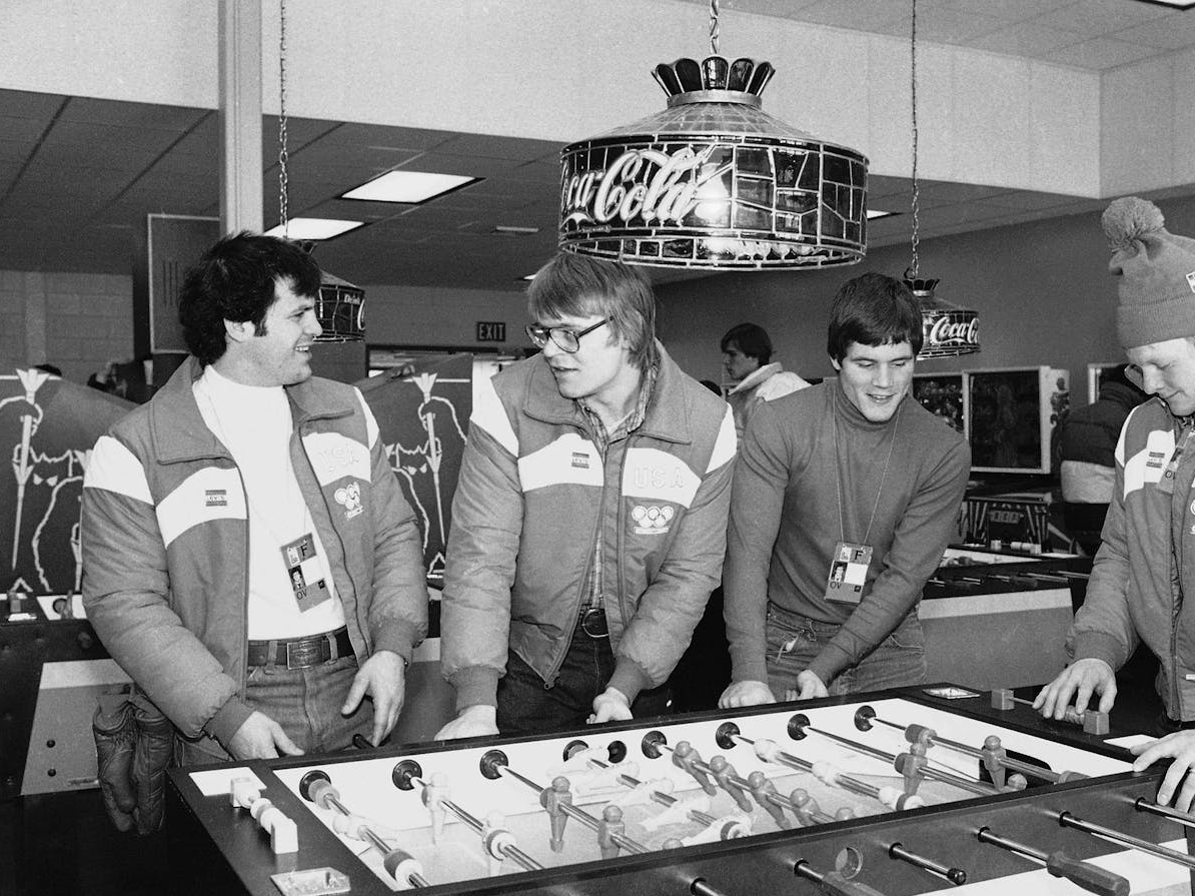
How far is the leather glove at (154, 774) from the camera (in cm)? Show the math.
Edge pixels: (151, 704), (148, 834)
True span ~ 26.3 cm
Span in pixels = sqrt((151 - 148)**2 + (834 - 704)**2) = 130 px
Focal length ~ 1330 px
Depth = focal length * true span / span in pixels = 1330 * 26.3 / 130 = 269.1 cm
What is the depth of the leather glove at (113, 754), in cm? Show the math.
Edge pixels: (113, 693), (119, 831)
True span ~ 27.8 cm
Span in pixels = sqrt((119 - 113)**2 + (831 - 693)**2) = 138 px
Depth = focal length * true span / span in pixels = 1330 * 27.8 / 138 = 267.9 cm
